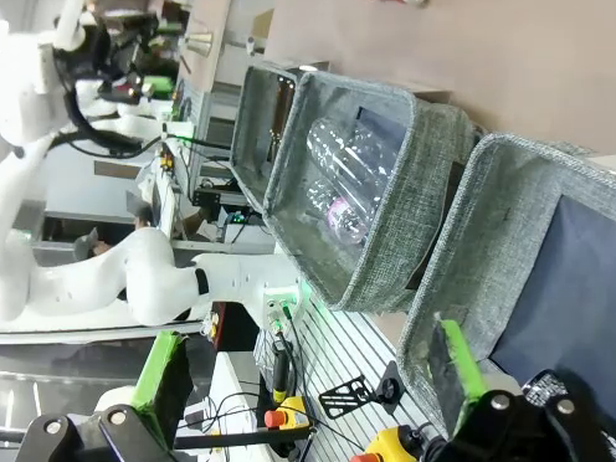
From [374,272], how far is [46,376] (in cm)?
358.7

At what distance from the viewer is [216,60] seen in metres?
2.088

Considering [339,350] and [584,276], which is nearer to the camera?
[584,276]

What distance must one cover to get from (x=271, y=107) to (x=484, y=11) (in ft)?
1.678

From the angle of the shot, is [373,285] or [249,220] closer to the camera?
[373,285]

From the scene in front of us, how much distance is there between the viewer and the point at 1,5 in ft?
10.569

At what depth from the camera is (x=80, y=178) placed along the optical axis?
4534 mm

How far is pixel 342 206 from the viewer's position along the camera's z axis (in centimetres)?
55.6

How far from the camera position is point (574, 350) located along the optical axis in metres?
0.302

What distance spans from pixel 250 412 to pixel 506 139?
3.240 feet

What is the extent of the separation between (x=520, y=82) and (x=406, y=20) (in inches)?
8.63

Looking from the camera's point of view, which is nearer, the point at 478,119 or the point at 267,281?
the point at 478,119

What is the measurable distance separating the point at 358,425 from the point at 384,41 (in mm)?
671

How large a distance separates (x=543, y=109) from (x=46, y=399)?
3611 millimetres

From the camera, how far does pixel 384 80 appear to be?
57.5 centimetres

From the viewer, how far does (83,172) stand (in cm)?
452.9

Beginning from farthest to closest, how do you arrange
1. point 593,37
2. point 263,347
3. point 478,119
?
point 263,347 → point 478,119 → point 593,37

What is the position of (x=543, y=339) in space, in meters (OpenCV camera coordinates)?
(0.194, 0.090, 0.330)

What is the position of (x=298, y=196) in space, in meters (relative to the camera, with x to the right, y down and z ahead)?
(-0.014, -0.051, 0.668)

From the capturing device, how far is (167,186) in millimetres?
2459

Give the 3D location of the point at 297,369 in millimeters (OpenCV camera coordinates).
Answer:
(-24, 330, 1041)

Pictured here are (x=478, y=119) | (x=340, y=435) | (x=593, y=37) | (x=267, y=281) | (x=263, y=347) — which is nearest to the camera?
(x=593, y=37)

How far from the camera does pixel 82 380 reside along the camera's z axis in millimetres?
3167
